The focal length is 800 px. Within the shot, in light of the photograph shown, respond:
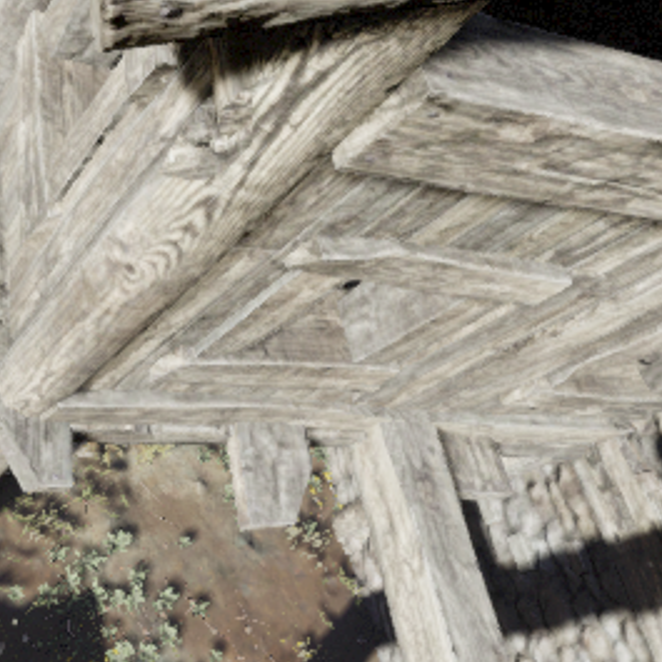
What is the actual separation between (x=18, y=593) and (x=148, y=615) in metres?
1.28

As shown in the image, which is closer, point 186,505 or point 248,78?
point 248,78

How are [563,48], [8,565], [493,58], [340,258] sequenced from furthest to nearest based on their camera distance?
[8,565], [340,258], [563,48], [493,58]

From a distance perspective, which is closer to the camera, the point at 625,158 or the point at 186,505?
the point at 625,158

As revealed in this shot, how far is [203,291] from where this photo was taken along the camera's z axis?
11.0ft

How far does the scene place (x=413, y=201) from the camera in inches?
119

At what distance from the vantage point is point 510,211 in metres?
3.29

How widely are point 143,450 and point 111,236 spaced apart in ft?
19.4

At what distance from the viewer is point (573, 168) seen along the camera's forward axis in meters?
2.89

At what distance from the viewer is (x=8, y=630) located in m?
7.28

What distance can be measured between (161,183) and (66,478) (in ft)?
6.90

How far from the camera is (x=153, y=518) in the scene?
8.44 metres

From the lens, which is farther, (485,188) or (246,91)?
(485,188)

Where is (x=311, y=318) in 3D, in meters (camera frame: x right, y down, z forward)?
(-0.14, -0.09, 4.45)

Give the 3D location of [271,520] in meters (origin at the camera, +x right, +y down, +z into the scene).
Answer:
(-0.39, 1.07, 4.83)

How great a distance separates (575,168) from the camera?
289 cm

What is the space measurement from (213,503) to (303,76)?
23.5ft

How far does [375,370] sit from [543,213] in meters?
1.50

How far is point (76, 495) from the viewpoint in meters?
8.18

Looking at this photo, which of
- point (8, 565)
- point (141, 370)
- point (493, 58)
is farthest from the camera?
point (8, 565)

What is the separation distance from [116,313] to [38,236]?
2.86 ft

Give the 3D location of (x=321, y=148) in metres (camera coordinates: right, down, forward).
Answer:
(-0.04, -0.57, 2.47)

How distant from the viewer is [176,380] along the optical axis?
13.5ft
